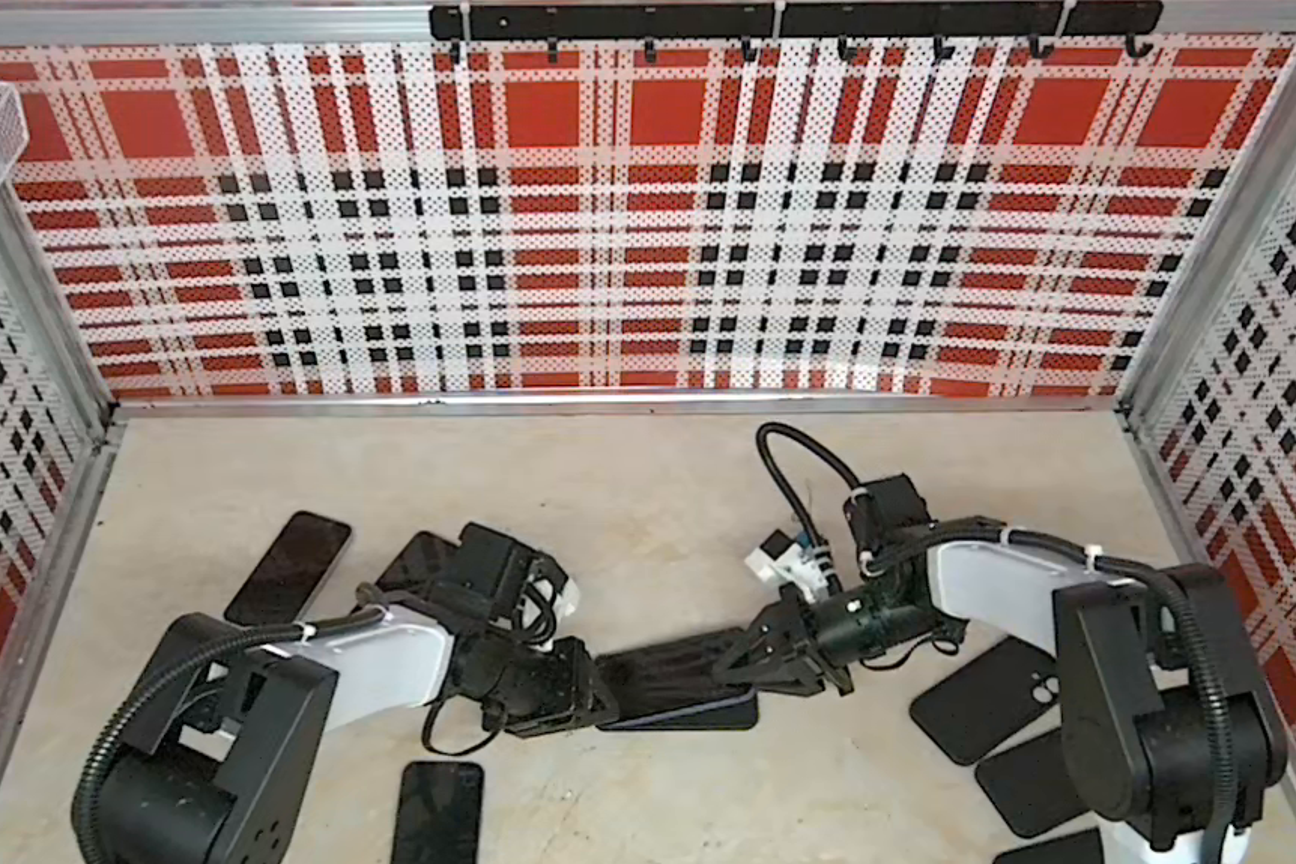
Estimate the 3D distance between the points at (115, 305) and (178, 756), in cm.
76.2
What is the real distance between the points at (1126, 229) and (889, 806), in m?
0.632
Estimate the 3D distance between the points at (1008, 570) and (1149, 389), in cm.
66.8
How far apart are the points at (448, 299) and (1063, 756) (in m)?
0.795
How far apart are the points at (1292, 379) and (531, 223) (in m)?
0.732
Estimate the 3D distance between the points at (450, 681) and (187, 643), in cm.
23.3
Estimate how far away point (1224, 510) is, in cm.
112.5
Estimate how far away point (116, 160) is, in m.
1.036
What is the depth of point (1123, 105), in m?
1.000
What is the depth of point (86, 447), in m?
1.262
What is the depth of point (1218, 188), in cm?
106.0
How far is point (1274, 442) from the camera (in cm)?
104.4
